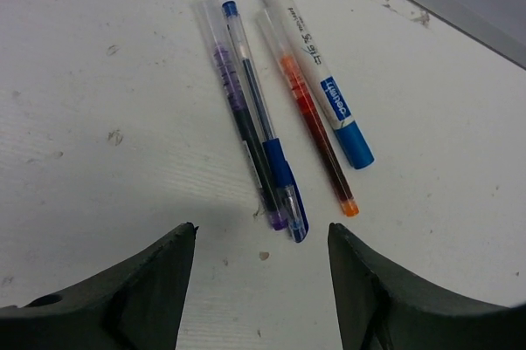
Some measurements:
Prompt: What's the spacing between the jaw tips and the purple pen near (208, 11) in cm? Round it. Just the number.
Response: 13

Prompt: Find the left/right offset of the tiny blue cap near (230, 7) relative to the tips of the gripper. I need it in cm. Round it.
Response: 2 left

Prompt: how far do I still have to push forward to be even with the tiny blue cap near (230, 7)
I need it in cm. Round it. Just the number.
Response: 12

